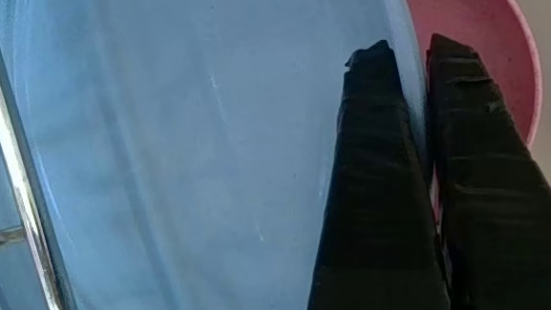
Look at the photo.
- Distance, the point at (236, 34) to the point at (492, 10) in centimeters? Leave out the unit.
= 9.8
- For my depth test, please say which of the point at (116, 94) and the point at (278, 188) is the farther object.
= point at (116, 94)
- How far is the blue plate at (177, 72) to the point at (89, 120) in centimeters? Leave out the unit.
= 4.6
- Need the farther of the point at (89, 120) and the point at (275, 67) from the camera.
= point at (89, 120)
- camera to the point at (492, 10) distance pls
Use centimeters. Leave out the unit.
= 21.2
